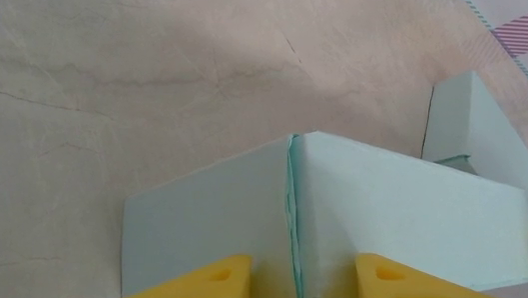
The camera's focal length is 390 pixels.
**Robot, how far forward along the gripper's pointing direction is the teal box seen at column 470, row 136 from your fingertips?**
about 8.2 in

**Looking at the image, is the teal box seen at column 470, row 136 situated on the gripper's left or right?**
right

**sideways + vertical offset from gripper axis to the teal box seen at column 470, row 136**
right 5.4 in, down 2.8 in

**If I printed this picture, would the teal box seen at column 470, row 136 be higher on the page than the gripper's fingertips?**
yes

